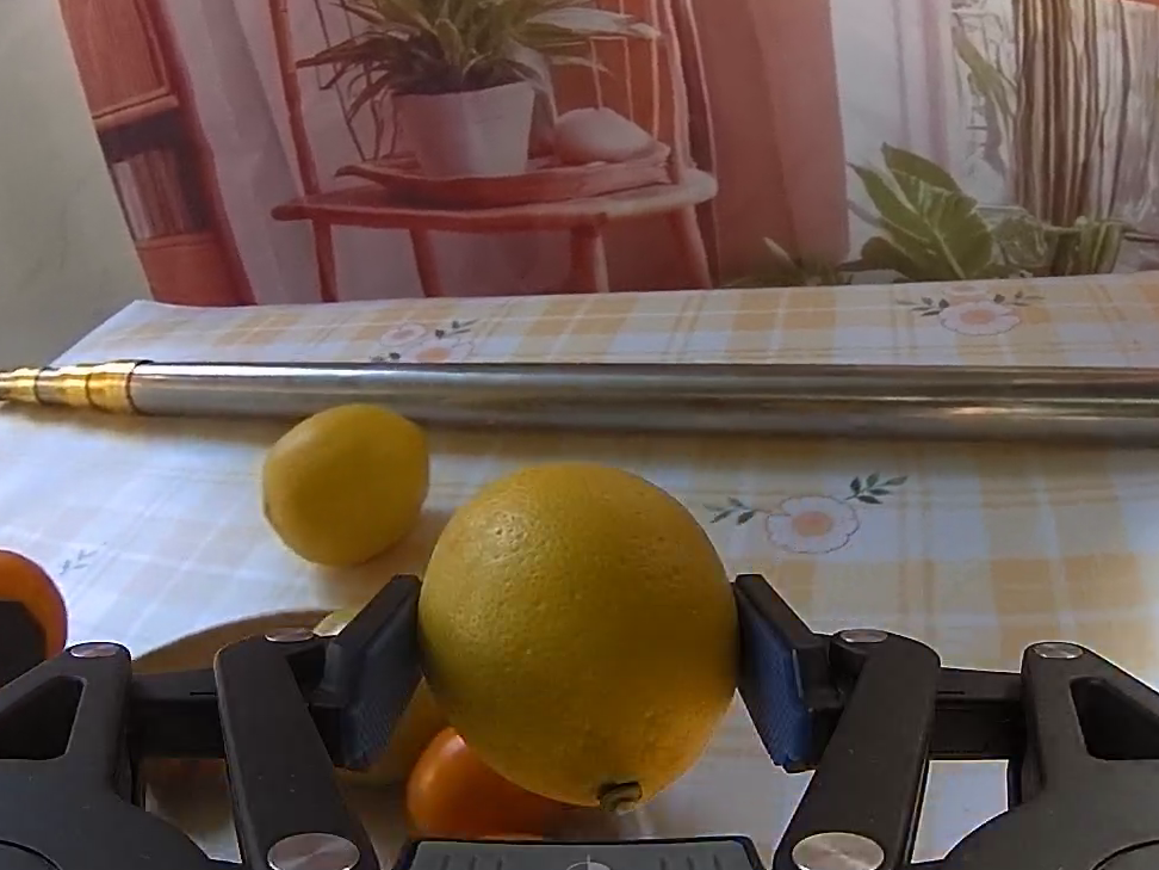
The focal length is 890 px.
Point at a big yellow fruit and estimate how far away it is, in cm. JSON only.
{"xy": [582, 631], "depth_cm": 11.4}
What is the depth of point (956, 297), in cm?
41.4
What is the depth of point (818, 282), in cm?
74.7
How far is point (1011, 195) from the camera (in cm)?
63.0
